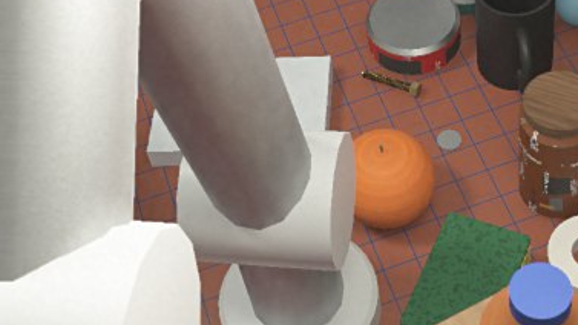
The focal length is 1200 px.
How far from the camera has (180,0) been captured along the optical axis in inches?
20.97

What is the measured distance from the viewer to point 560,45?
1066 millimetres

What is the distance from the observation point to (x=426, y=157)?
0.95m

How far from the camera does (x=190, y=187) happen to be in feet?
2.55

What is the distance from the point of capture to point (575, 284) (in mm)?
906

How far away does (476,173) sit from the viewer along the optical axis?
3.280ft

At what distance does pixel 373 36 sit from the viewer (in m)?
1.06

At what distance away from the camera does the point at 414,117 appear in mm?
1043

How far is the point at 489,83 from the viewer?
105.2 cm
